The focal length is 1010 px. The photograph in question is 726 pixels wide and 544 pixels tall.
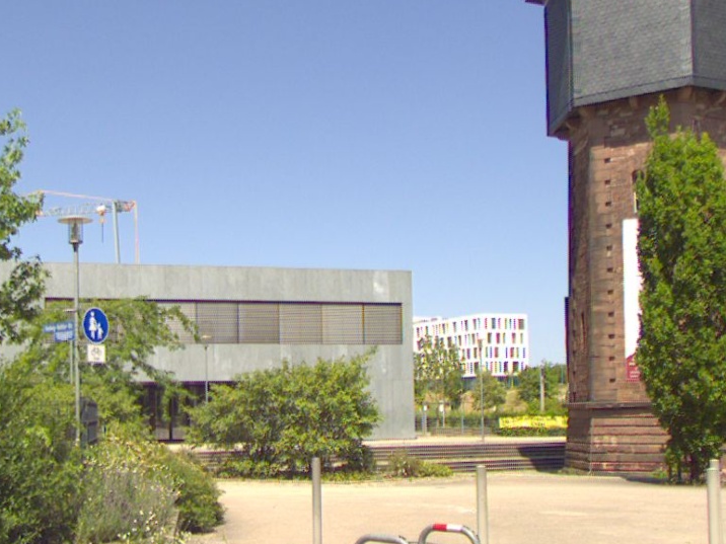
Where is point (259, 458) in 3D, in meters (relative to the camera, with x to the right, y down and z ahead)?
(-2.35, 4.08, 22.73)

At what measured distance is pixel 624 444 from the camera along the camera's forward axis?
3410 centimetres

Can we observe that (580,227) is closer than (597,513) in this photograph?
No

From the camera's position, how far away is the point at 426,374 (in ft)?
201

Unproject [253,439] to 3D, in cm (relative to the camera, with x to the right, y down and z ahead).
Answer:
(-246, 365, 2263)

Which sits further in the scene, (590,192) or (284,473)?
(590,192)

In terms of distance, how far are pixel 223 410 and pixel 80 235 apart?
7343 mm

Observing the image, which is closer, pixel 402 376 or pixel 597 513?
pixel 597 513

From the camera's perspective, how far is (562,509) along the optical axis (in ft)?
45.6

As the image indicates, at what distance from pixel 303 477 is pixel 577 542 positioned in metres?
11.8

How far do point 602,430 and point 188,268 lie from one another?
21089mm

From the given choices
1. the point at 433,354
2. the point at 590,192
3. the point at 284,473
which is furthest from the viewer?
the point at 433,354

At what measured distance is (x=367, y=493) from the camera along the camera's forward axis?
17302 millimetres

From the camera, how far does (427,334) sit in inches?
2432

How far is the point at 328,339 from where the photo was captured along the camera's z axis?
50087 millimetres

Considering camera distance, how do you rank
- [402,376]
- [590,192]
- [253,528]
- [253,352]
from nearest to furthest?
[253,528] < [590,192] < [253,352] < [402,376]

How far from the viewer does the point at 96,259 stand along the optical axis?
4547cm

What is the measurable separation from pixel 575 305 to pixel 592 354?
178 centimetres

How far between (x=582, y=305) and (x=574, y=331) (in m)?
1.07

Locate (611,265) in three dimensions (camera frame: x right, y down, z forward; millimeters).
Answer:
(7958, -81, 35225)

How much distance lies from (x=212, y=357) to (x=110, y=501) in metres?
39.2

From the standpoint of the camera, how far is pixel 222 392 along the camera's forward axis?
75.3ft

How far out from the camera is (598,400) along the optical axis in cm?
3457
